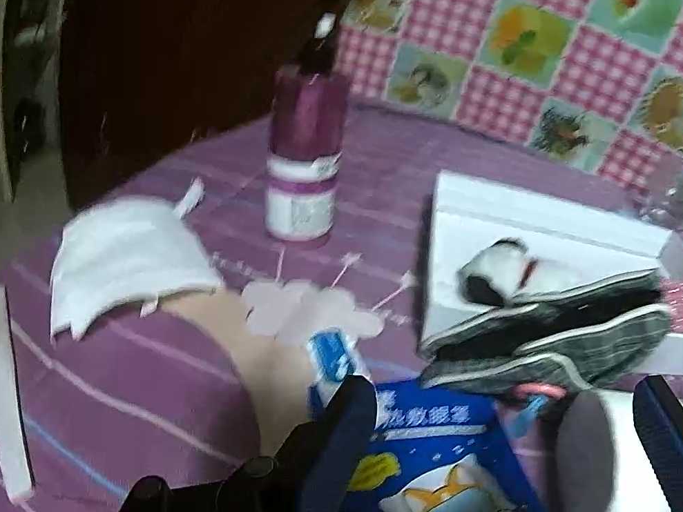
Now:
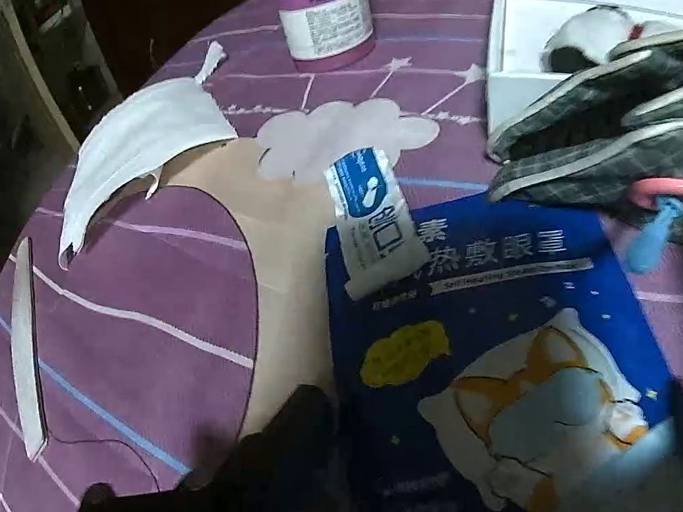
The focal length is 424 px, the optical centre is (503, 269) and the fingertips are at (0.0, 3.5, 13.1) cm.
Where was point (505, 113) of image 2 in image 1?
[435, 328]
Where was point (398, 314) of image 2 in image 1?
[366, 448]
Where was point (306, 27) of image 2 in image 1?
[288, 210]
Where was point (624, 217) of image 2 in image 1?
[508, 402]
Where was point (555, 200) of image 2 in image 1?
[466, 390]
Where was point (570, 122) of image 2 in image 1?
[478, 338]
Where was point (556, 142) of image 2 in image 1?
[469, 351]
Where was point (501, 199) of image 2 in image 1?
[431, 386]
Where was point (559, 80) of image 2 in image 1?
[474, 314]
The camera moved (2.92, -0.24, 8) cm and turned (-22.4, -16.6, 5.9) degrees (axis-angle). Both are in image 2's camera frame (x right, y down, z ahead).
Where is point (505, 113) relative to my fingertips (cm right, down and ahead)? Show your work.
In image 1: (435, 328)
Lens distortion: small
Corrected for the turn = (435, 328) rotated by (22.4, 16.6, -5.9) degrees = (558, 159)
Disparity in x = 558 - 505 = 53 px
Pixels from centre = 558 - 503 = 55 px
Depth = (focal length * move right - pixels from centre * move ahead) / disparity = (424 * 2.92 - 55 * 8) / 53 = (1238.08 - 440) / 53 = 798.08 / 53 = 15.1 cm
Right of the camera ≈ 0.1 cm
Down from the camera ≈ -5.8 cm
Offset = (right, down, depth) - fingertips = (0.1, -5.8, 15.1) - (0.0, 3.5, 13.1) = (0.1, -9.3, 2.0) cm
Between the fingers? no
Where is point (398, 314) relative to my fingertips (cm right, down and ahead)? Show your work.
In image 1: (366, 448)
Lens distortion: too large to triangulate
Depth by eye ≈ 12.3 cm
Right of the camera = (x - centre x) * depth / focal length = (398 - 503) * 12.3 / 424 = -3.0 cm
Down from the camera = (y - centre y) * depth / focal length = (314 - 269) * 12.3 / 424 = 1.3 cm
Offset = (right, down, depth) - fingertips = (-3.0, 1.3, 12.3) - (0.0, 3.5, 13.1) = (-3.0, -2.2, -0.8) cm
Between the fingers? no
